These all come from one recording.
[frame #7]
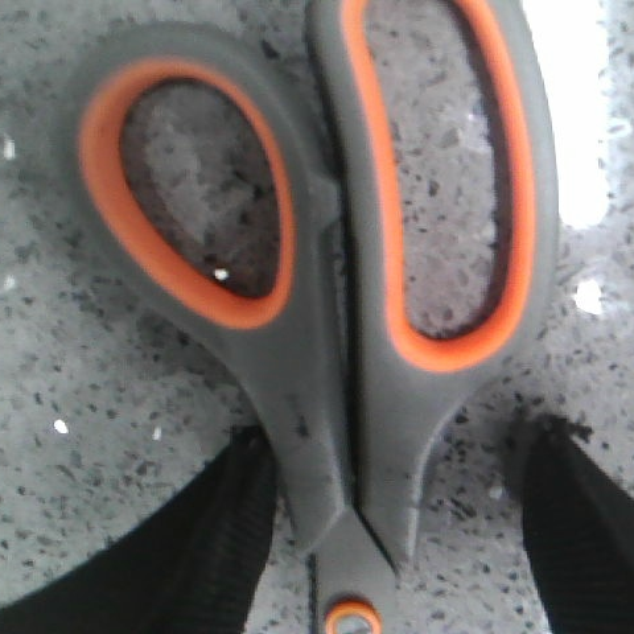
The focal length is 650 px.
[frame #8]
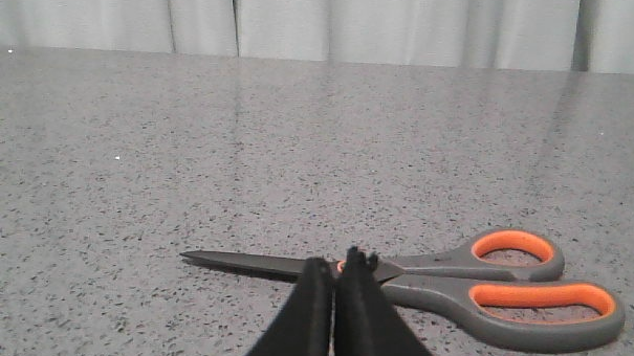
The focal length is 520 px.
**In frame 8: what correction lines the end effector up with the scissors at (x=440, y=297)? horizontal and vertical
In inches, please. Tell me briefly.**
Slide 1.9 inches right and 2.8 inches down.

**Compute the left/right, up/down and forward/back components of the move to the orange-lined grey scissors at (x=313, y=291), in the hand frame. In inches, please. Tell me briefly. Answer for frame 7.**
0.6 inches left, 1.3 inches up and 0.2 inches forward, gripper frame.

